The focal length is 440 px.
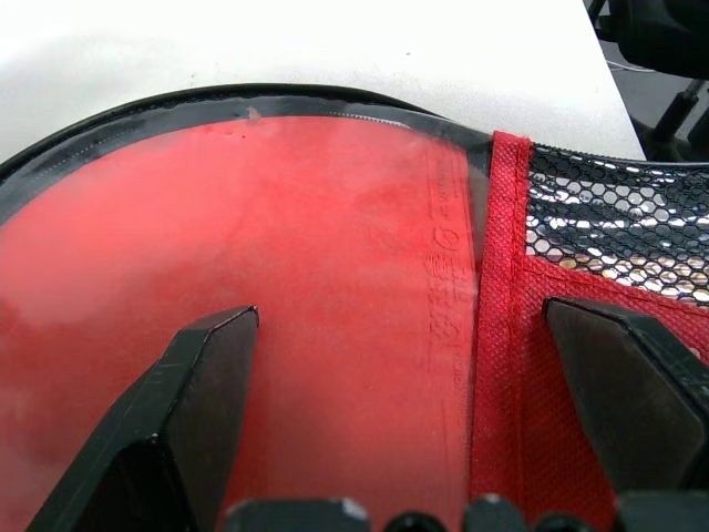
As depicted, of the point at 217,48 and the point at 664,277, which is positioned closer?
the point at 664,277

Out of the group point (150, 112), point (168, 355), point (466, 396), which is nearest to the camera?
point (168, 355)

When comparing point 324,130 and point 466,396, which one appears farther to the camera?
point 324,130

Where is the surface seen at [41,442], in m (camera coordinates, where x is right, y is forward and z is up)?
(-0.068, 0.093, -0.038)

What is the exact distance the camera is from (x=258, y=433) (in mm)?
95

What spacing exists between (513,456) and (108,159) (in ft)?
0.454

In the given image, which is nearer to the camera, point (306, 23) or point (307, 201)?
point (307, 201)

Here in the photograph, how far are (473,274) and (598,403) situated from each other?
4.3 centimetres

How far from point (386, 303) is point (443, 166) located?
49 mm

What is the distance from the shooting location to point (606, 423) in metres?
0.079

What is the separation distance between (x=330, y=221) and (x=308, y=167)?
22 millimetres

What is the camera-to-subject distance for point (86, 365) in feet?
0.336

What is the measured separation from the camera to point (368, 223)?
12.4cm

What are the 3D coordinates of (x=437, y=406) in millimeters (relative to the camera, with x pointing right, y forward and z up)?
(18, 97, -31)

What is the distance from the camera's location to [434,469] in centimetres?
9.1

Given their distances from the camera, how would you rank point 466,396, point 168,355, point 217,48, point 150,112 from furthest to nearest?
point 217,48 → point 150,112 → point 466,396 → point 168,355

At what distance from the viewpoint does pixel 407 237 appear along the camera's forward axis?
122 mm

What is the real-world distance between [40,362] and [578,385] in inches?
4.78

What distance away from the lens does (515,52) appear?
0.639 ft

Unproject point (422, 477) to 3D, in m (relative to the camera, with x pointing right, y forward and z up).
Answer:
(0.014, 0.091, -0.044)

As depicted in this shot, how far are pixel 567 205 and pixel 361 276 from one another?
6.0cm

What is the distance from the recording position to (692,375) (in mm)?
64

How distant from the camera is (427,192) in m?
0.129
